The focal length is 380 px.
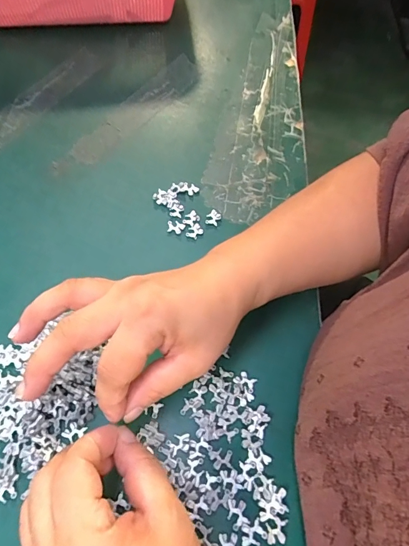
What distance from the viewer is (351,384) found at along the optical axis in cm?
21.8

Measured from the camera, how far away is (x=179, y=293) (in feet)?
0.71

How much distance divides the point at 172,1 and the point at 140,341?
449 millimetres

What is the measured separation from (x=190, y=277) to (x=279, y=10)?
0.46 m

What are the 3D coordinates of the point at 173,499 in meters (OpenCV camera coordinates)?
(-0.016, 0.115, 0.203)

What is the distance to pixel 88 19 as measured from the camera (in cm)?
44.9

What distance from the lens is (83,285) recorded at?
0.23 m

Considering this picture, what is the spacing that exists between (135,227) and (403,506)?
264 mm

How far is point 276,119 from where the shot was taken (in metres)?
0.41

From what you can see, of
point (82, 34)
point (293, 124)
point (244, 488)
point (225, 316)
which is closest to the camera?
point (225, 316)

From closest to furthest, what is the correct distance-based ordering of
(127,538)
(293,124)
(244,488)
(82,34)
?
(127,538)
(244,488)
(293,124)
(82,34)

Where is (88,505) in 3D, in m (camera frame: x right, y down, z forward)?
(-0.053, 0.105, 0.178)

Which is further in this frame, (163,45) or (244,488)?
(163,45)

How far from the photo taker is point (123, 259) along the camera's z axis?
331mm

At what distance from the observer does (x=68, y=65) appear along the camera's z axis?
43.1 centimetres

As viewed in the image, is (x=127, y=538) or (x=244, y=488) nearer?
(x=127, y=538)

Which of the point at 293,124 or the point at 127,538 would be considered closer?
the point at 127,538

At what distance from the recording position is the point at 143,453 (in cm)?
21.7

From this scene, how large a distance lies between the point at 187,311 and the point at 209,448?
0.11m

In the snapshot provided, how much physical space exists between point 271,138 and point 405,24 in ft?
6.68

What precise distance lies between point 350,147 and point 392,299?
1.29 m

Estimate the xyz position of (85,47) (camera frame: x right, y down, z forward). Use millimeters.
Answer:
(-147, -279, 441)

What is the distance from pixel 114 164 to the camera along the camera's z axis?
1.217 feet
